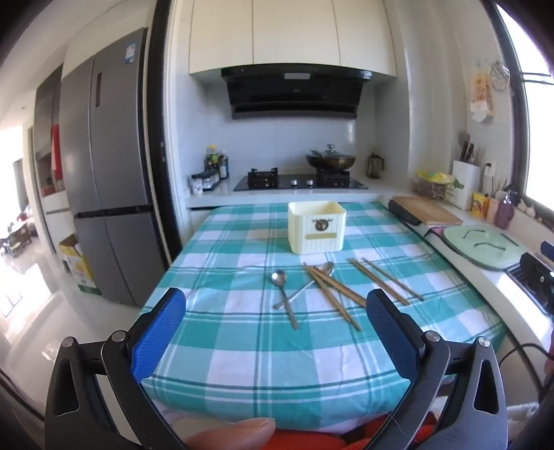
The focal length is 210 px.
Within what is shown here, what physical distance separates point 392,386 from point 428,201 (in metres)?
0.94

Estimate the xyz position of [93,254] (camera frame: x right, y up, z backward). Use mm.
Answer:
(-1350, -185, -1159)

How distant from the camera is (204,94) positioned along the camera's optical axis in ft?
4.05

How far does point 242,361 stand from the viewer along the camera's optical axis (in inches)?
12.36

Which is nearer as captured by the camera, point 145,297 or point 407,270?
point 407,270

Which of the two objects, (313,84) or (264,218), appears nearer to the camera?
(264,218)

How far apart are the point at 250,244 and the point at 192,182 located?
2.010ft

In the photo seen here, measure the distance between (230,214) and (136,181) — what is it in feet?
1.86

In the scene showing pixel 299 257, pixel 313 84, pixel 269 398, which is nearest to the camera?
pixel 269 398

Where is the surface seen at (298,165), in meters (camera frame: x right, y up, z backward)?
(0.174, 0.482, -1.556)

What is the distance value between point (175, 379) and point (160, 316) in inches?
11.96

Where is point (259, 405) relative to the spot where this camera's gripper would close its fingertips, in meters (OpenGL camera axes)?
(-0.023, -0.227, -0.107)

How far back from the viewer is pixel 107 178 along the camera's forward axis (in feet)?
3.08

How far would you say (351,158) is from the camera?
1178 millimetres

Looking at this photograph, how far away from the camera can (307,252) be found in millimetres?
636

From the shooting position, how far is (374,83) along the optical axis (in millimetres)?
1178

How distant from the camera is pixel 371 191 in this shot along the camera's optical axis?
1.08m

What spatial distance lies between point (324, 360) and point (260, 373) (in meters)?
0.11

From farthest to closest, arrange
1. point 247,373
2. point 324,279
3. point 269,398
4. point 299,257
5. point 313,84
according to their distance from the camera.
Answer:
point 313,84
point 299,257
point 324,279
point 247,373
point 269,398

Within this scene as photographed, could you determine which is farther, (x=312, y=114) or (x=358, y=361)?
(x=312, y=114)

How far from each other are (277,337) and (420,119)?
1.33 m

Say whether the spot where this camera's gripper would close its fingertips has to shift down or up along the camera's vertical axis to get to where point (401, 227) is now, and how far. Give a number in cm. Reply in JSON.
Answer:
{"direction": "up", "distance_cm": 4.1}

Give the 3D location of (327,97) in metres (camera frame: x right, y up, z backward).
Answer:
(0.346, 0.883, -1.204)

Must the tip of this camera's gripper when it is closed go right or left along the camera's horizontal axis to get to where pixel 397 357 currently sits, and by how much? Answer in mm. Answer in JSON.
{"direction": "right", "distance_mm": 53}

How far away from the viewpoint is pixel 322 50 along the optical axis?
89.1 cm

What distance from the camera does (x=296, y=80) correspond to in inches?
43.95

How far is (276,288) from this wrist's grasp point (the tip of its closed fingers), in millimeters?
386
